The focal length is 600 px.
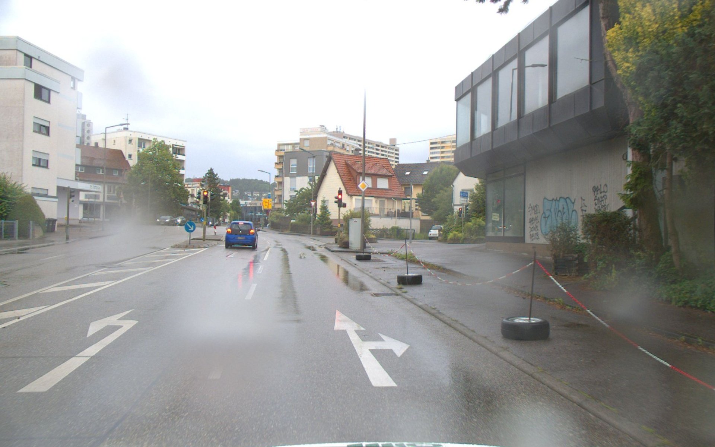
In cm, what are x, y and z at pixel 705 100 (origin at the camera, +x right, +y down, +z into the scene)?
(450, -150, 791)

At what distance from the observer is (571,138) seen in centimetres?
1767

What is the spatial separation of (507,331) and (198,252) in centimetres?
2056

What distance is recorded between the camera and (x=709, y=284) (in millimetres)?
10065

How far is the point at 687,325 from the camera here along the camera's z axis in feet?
26.8

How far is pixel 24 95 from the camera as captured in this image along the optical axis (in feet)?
164

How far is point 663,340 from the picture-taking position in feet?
24.9

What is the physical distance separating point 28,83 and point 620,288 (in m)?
52.2

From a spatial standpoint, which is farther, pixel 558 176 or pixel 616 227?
pixel 558 176

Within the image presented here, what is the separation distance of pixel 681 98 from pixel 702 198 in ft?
5.28

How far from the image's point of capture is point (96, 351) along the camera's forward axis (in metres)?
6.75

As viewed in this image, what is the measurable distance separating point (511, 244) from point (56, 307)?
18.4m

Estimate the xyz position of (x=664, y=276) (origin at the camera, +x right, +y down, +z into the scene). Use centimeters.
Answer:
(580, 103, 1156)

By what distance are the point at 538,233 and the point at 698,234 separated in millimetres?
10908

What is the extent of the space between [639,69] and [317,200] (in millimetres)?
56587

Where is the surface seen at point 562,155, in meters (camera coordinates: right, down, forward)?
(6.68, -2.07, 20.16)

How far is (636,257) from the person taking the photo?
41.3 feet

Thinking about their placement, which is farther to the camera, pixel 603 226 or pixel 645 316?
pixel 603 226

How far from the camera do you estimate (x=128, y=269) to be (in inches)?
665

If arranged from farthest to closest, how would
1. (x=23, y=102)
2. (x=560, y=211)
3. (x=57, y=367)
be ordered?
1. (x=23, y=102)
2. (x=560, y=211)
3. (x=57, y=367)

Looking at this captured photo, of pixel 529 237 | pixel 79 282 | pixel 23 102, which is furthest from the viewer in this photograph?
pixel 23 102

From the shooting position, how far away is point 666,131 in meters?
8.80

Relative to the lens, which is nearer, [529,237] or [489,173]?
[529,237]
